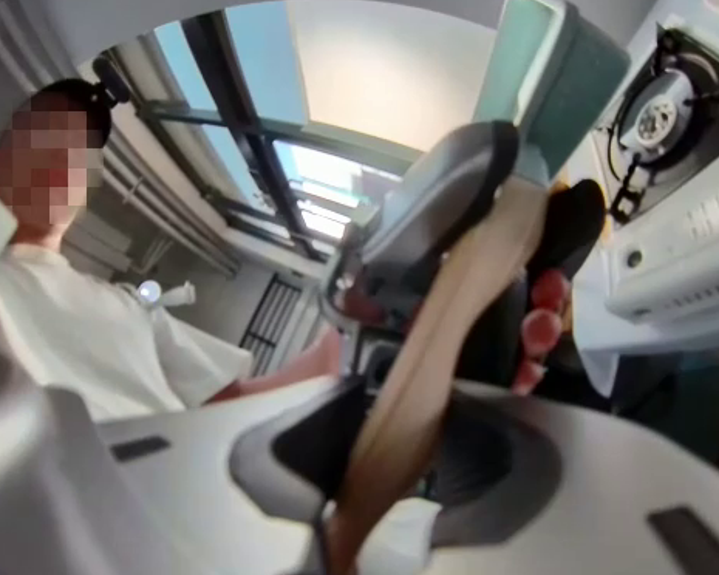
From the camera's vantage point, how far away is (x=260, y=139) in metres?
1.64

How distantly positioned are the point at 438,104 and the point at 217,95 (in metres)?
1.43

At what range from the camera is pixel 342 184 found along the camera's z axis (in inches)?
71.89

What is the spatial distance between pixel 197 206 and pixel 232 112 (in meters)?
2.96

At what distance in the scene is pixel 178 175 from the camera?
114.74 inches

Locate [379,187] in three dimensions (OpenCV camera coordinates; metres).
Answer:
(0.143, -0.761, 1.677)

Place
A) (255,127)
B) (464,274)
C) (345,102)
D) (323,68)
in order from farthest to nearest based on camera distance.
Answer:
(255,127)
(345,102)
(323,68)
(464,274)

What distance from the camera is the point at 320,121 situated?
4.208ft

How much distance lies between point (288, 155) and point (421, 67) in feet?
4.19

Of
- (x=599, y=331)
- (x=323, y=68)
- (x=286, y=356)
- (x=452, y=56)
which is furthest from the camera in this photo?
(x=286, y=356)

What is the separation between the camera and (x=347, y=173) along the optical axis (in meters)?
1.67

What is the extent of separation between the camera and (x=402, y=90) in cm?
89.5

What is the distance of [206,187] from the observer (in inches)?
136.60

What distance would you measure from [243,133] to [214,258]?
3979mm

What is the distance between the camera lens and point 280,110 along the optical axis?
1.29 metres

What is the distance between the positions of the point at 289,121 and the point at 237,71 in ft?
1.57

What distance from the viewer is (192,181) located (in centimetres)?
320.8

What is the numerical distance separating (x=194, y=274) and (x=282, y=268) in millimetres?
2763

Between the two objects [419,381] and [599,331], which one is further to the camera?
[599,331]

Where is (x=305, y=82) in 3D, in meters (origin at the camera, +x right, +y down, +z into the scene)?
(-0.339, -1.130, 1.027)

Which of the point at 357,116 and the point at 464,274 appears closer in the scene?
the point at 464,274

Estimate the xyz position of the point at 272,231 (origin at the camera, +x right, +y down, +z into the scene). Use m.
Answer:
(-1.471, -0.928, 3.797)

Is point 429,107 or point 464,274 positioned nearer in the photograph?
point 464,274
